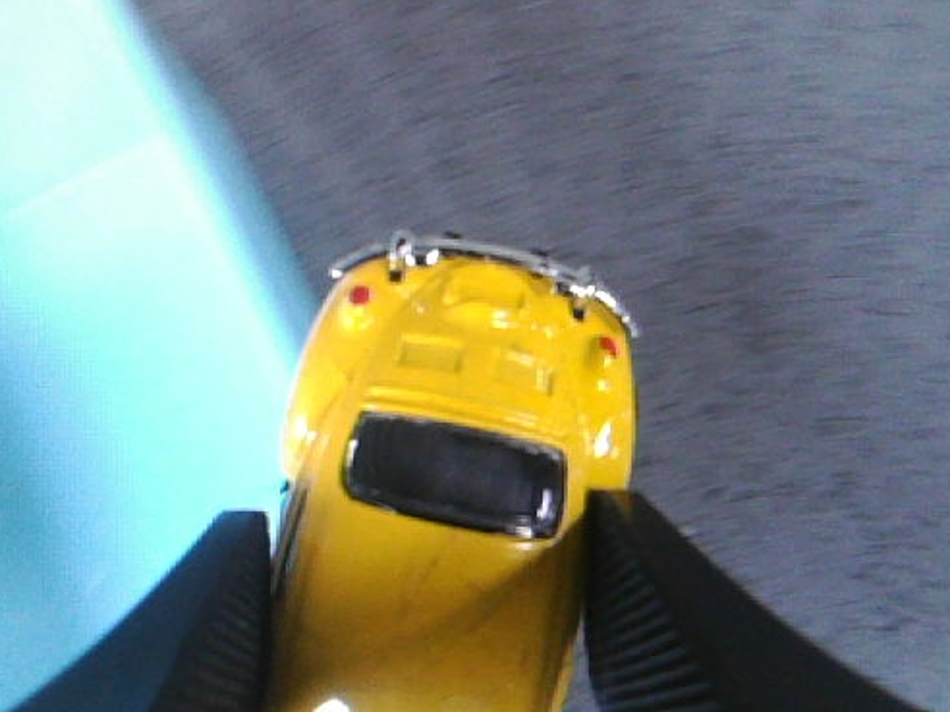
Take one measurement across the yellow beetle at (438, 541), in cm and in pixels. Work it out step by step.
True size ~ 3.6 cm
Edges: (285, 523), (582, 559)
Size in pixels = sqrt((582 - 285)**2 + (559 - 523)**2) = 299 px
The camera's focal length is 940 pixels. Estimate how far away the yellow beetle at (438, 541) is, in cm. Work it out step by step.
Distance = focal length * true size / size in pixels = 940 * 3.6 / 299 = 11.3 cm
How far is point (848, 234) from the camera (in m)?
0.330
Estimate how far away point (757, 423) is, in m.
0.321
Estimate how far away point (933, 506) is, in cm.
30.7
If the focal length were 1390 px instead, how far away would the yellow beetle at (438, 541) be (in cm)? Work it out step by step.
Distance = focal length * true size / size in pixels = 1390 * 3.6 / 299 = 16.7 cm
